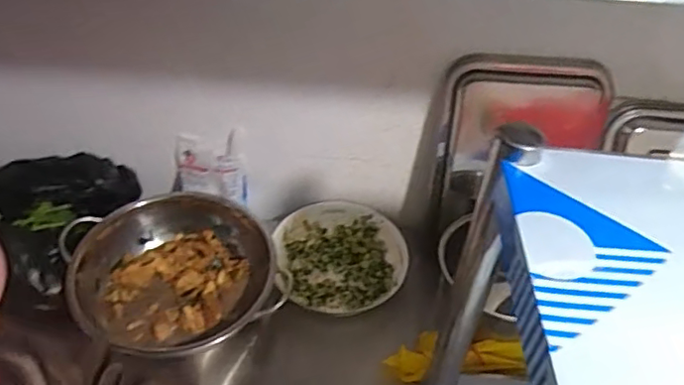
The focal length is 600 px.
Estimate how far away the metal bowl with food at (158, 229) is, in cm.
81.4
